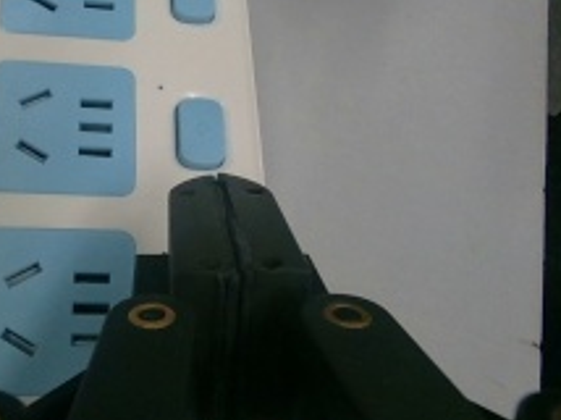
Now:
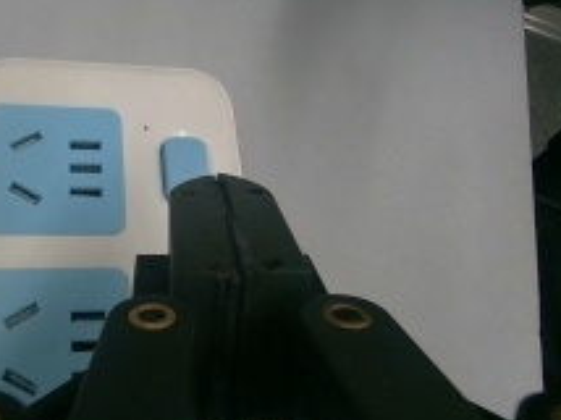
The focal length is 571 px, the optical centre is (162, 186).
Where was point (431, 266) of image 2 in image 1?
[437, 126]
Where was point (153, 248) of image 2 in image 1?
[159, 57]
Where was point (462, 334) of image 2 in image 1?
[465, 188]
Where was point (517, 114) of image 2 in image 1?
out of view
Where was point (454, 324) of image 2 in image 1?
[457, 178]
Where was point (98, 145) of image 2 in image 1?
out of view
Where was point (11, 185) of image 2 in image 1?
out of view
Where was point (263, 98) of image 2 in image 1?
out of view
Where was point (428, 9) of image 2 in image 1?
out of view
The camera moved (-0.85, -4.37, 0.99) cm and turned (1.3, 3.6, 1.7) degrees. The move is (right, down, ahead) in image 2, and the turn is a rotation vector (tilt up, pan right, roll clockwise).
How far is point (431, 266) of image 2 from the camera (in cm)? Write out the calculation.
Same point in image 1: (437, 126)
Lens distortion: small
Without the rotation = (437, 126) rotated by (-1.3, -3.6, -1.7) degrees = (392, 133)
Disparity in y = 133 - 266 = -133 px
Pixels from centre = 133 - 186 = -53 px
Depth = (focal length · move down - pixels from centre · move ahead) / disparity = (571 · (-4.37) - (-53) · 0.99) / (-133) = (-2495.27 - (-52.47)) / (-133) = -2442.8 / (-133) = 18.4 cm
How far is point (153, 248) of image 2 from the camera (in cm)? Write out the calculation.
Same point in image 1: (159, 57)
Lens distortion: small
Without the rotation = (159, 57) rotated by (-1.3, -3.6, -1.7) degrees = (120, 71)
Disparity in y = 71 - 248 = -177 px
Pixels from centre = 71 - 186 = -115 px
Depth = (focal length · move down - pixels from centre · move ahead) / disparity = (571 · (-4.37) - (-115) · 0.99) / (-177) = (-2495.27 - (-113.85)) / (-177) = -2381.42 / (-177) = 13.5 cm
